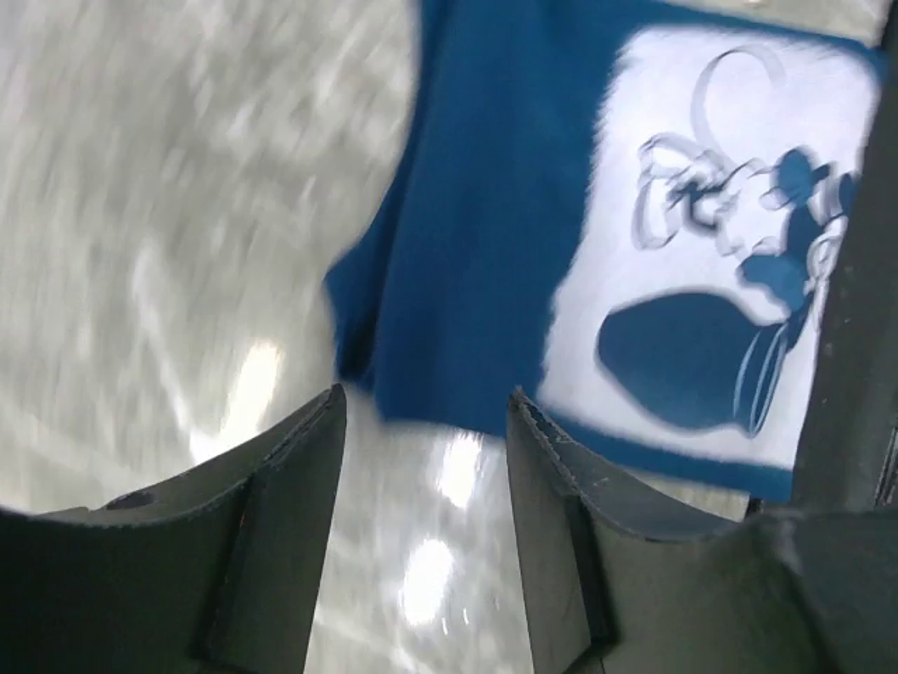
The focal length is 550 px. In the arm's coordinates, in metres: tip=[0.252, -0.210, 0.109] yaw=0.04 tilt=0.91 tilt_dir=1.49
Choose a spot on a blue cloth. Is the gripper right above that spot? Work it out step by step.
Blue cloth: pixel (606, 232)
Where the gripper would land: (405, 386)
Gap right in the picture ~ 0.082 m
Gap up in the picture ~ 0.065 m
Picture right, in the arm's axes = (cos(yaw), sin(yaw)) = (cos(0.04), sin(0.04)) = (0.999, 0.040)
Picture up, in the arm's axes = (-sin(yaw), cos(yaw)) = (-0.040, 0.999)
Move = gap right * picture right + gap up * picture up = 0.082 * (0.999, 0.040) + 0.065 * (-0.040, 0.999) = (0.079, 0.068) m
New position = tip + move = (0.252, -0.210) + (0.079, 0.068) = (0.331, -0.142) m
Length of the move = sqrt(0.079**2 + 0.068**2) = 0.104 m
Lined up (within 0.02 m)? 0.104 >= 0.02, so no
